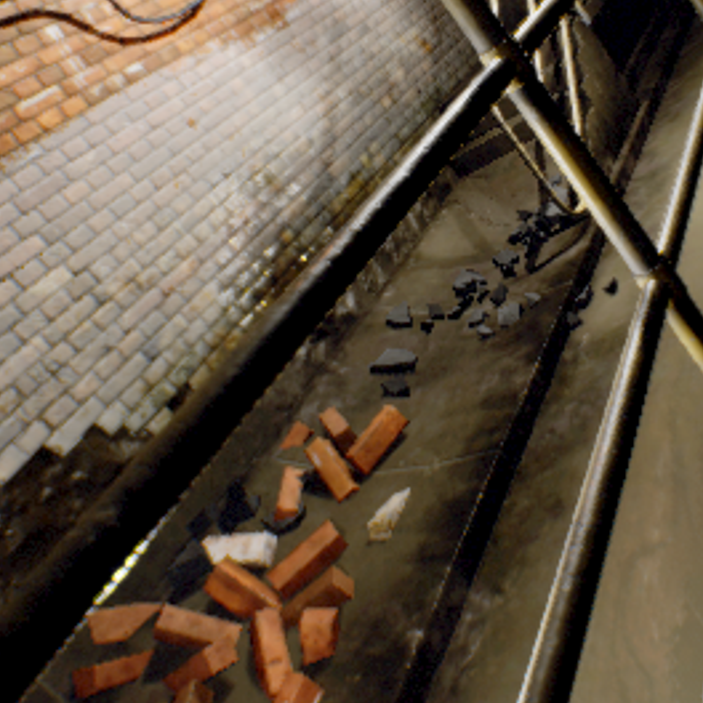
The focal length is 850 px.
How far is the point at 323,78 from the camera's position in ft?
19.5

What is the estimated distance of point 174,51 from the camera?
5.06 metres

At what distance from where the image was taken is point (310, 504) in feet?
13.9

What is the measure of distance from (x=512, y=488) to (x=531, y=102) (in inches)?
104

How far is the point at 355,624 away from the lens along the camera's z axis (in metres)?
3.50

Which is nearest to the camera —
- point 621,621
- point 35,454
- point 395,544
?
point 621,621

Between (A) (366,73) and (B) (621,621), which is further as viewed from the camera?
(A) (366,73)

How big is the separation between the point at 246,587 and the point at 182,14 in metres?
3.23

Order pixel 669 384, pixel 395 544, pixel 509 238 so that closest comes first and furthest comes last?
pixel 669 384, pixel 395 544, pixel 509 238

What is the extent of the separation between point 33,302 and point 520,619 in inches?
100

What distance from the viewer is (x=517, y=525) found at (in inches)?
138

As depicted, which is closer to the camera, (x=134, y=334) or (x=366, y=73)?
(x=134, y=334)

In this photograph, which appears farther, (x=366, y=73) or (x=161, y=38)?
(x=366, y=73)

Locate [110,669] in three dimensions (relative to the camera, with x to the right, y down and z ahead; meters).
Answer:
(-0.85, 1.12, 3.69)

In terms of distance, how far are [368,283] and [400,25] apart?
2608mm

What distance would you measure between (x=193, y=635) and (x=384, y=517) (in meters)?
0.83

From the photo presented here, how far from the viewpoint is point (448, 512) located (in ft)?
12.0

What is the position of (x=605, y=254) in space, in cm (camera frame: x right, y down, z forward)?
(150, -57, 485)

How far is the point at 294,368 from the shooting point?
4.95 meters

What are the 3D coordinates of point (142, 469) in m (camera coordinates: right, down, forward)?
(-0.15, 0.08, 0.70)

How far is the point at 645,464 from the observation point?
3.20 metres

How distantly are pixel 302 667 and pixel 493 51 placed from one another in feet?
9.04

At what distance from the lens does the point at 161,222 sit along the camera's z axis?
4733 millimetres
